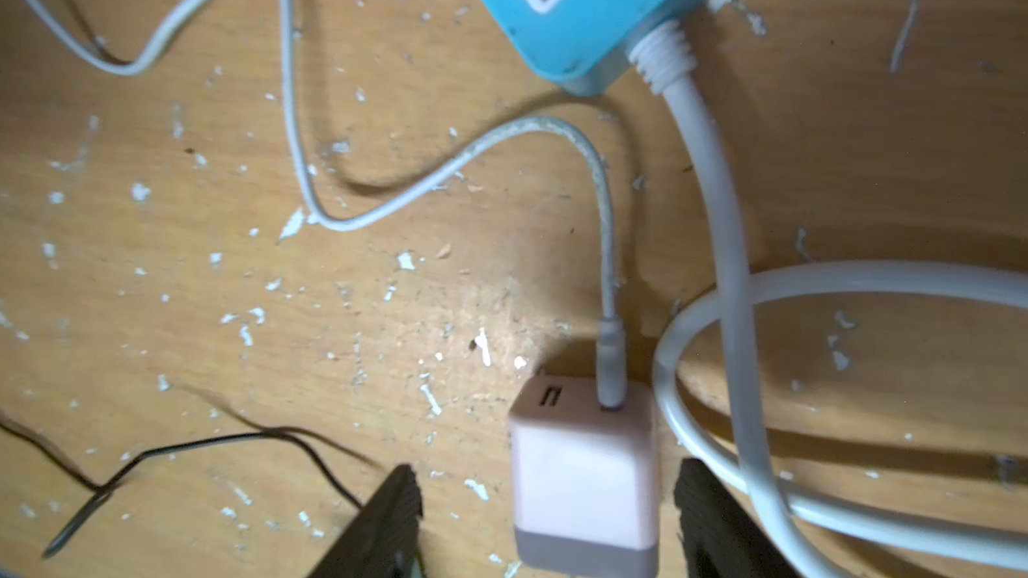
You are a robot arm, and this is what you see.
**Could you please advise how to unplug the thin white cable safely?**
Grip its connector and pull straight out.

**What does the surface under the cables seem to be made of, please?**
It seems to be made of wood.

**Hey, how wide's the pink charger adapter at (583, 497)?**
Around 39 mm.

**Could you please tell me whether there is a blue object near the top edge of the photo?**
Yes, there is.

